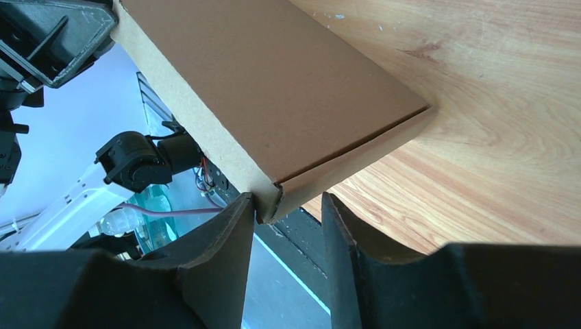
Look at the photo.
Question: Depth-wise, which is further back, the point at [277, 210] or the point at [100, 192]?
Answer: point at [100, 192]

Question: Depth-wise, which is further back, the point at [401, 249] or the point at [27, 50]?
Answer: point at [27, 50]

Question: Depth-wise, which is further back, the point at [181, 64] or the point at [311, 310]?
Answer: point at [311, 310]

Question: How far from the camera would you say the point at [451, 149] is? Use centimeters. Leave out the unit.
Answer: 19.4

